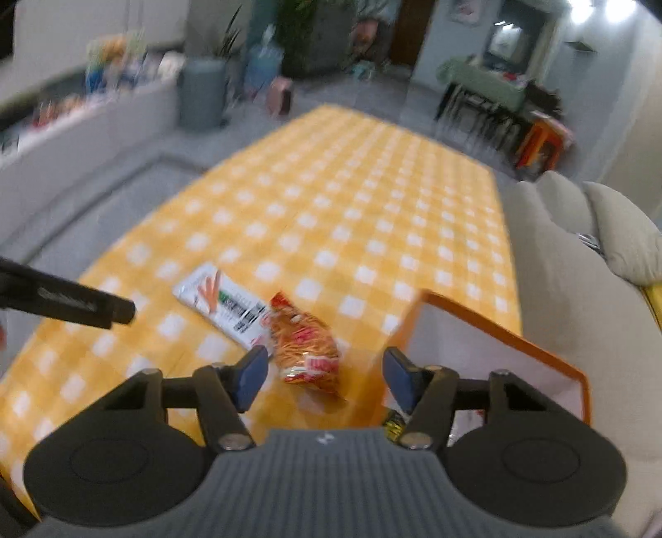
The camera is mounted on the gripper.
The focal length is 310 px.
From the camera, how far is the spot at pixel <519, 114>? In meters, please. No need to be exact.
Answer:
Around 2.26 meters
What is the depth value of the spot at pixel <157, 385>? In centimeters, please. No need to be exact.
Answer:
Around 8 centimeters
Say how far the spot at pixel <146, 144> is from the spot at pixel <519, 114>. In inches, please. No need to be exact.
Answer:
Around 121 inches
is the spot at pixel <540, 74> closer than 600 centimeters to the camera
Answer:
Yep
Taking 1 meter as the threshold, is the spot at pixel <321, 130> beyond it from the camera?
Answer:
Nope
